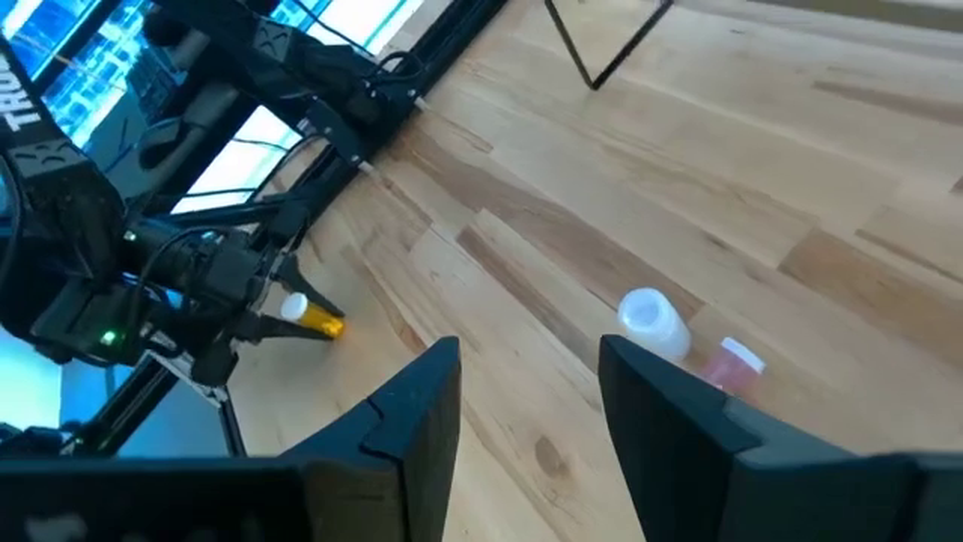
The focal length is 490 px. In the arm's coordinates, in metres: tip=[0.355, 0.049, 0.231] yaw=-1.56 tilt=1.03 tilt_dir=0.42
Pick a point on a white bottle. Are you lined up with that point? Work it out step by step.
White bottle: at (650, 318)
Going straight down, the gripper lands at: (736, 485)
Gap right in the picture ≈ -0.015 m
Gap up in the picture ≈ 0.085 m
Picture right, in the arm's axes = (cos(yaw), sin(yaw)) = (cos(-1.56), sin(-1.56)) = (0.011, -1.000)
Picture up, in the arm's axes = (-sin(yaw), cos(yaw)) = (1.000, 0.011)
Move = gap right * picture right + gap up * picture up = -0.015 * (0.011, -1.000) + 0.085 * (1.000, 0.011) = (0.085, 0.016) m
New position = tip + move = (0.355, 0.049) + (0.085, 0.016) = (0.440, 0.065) m
Length of the move = sqrt(0.085^2 + 0.016^2) = 0.086 m
Lined up (within 0.02 m)? 0.086 >= 0.02, so no
